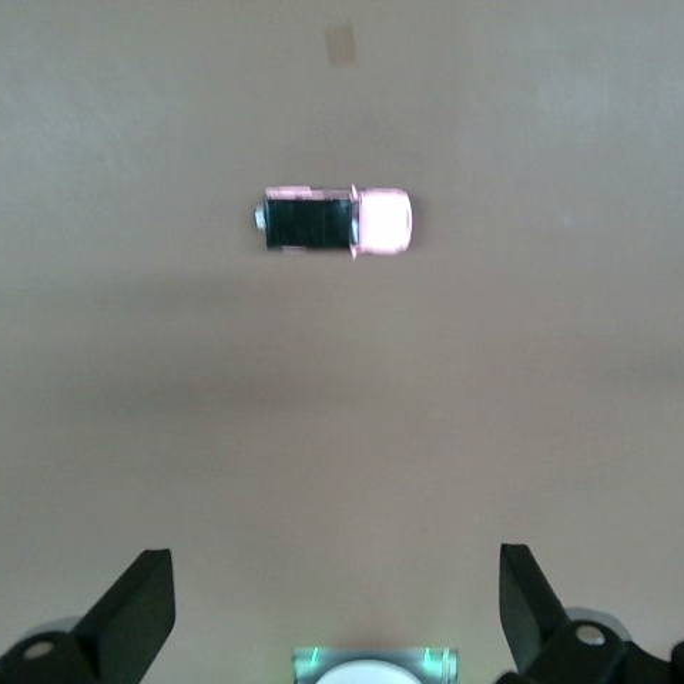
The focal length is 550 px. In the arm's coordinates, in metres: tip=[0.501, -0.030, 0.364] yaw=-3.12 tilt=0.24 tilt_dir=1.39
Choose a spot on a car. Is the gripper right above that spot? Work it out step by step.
Car: pixel (299, 217)
Going straight down, the gripper lands at: (381, 289)
Offset right in the image ≈ -0.065 m
Offset up in the image ≈ 0.070 m
Image right, in the arm's axes = (cos(yaw), sin(yaw)) = (cos(-3.12), sin(-3.12)) = (-1.000, -0.022)
Image up, in the arm's axes = (-sin(yaw), cos(yaw)) = (0.022, -1.000)
Move = offset right × image right + offset up × image up = -0.065 × (-1.000, -0.022) + 0.070 × (0.022, -1.000) = (0.067, -0.069) m
Target = tip + move = (0.501, -0.030) + (0.067, -0.069) = (0.568, -0.099) m
Distance to move = √(0.067² + (-0.069)²) = 0.096 m
Lined up (within 0.02 m)? 0.096 ≥ 0.02, so no
